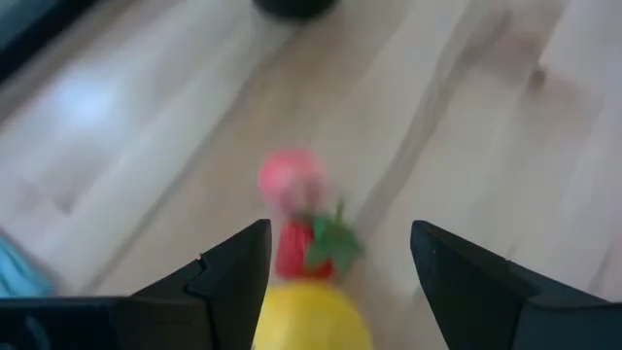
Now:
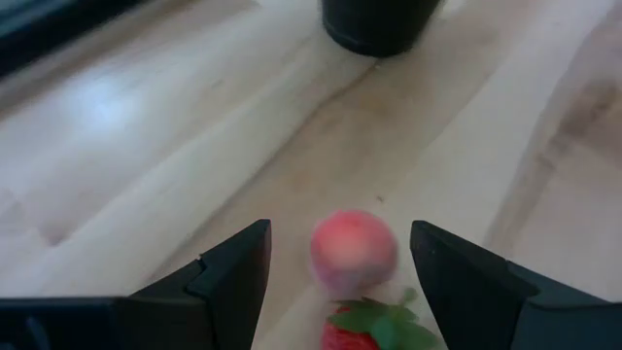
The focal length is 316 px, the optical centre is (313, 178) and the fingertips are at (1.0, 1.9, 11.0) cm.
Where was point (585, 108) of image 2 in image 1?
[481, 38]
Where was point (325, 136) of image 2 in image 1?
[262, 95]
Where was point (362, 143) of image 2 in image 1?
[292, 97]
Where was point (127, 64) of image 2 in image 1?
[103, 55]
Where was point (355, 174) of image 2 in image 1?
[288, 123]
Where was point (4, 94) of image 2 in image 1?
[6, 98]
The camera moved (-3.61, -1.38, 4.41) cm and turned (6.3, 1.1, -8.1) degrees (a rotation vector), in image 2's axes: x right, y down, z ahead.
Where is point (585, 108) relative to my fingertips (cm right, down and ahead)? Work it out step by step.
Same point in image 1: (481, 38)
Lens distortion: small
Corrected for the turn = (481, 38) rotated by (-6.3, -1.1, 8.1) degrees = (482, 102)
Disparity in x = 482 - 585 = -103 px
Pixels from centre = 482 - 313 = 169 px
Depth = (focal length * move right - pixels from centre * move ahead) / disparity = (316 * (-3.61) - 169 * 4.41) / (-103) = (-1140.76 - 745.29) / (-103) = -1886.05 / (-103) = 18.3 cm
Right of the camera ~ 16.0 cm
Down from the camera ~ -4.1 cm
From the fingertips = (right, down, depth) - fingertips = (16.0, -4.1, 18.3) - (1.0, 1.9, 11.0) = (15.0, -6.0, 7.3) cm
If I closed now, would that point be between the fingertips? no
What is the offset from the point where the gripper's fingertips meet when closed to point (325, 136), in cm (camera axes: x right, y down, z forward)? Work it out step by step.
Same point in image 1: (262, 95)
Lens distortion: small
Corrected for the turn = (262, 95) rotated by (-6.3, -1.1, 8.1) degrees = (267, 124)
Disparity in x = 267 - 325 = -58 px
Pixels from centre = 267 - 313 = -46 px
Depth = (focal length * move right - pixels from centre * move ahead) / disparity = (316 * (-3.61) - (-46) * 4.41) / (-58) = (-1140.76 - (-202.86)) / (-58) = -937.9 / (-58) = 16.2 cm
Right of the camera = (x - centre x) * depth / focal length = (325 - 313) * 16.2 / 316 = 0.6 cm
Down from the camera = (y - centre y) * depth / focal length = (136 - 178) * 16.2 / 316 = -2.2 cm
From the fingertips = (right, down, depth) - fingertips = (0.6, -2.2, 16.2) - (1.0, 1.9, 11.0) = (-0.4, -4.1, 5.2) cm
If I closed now, would that point be between the fingertips? no
